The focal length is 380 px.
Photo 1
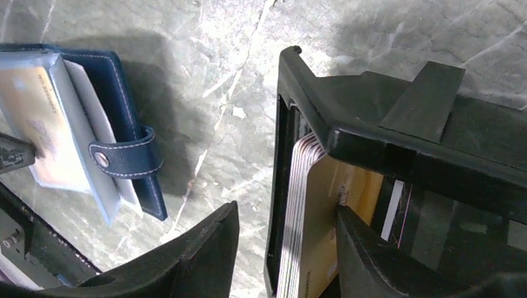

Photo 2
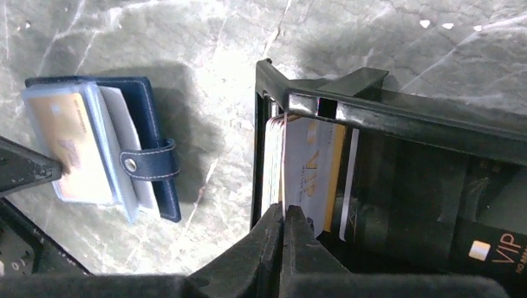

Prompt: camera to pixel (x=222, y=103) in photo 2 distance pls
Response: ~25.2 cm

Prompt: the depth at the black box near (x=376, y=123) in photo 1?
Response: ~8.5 cm

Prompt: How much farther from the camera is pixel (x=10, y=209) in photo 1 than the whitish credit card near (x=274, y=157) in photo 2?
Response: 22.7 cm

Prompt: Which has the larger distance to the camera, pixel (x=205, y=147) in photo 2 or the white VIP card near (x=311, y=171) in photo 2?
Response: pixel (x=205, y=147) in photo 2

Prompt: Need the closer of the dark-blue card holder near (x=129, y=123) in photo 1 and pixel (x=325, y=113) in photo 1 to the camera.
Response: pixel (x=325, y=113) in photo 1

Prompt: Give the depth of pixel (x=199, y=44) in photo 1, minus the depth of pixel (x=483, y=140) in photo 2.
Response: 8.8 cm

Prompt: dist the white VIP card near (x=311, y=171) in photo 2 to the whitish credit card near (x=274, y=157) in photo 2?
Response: ~3.0 cm

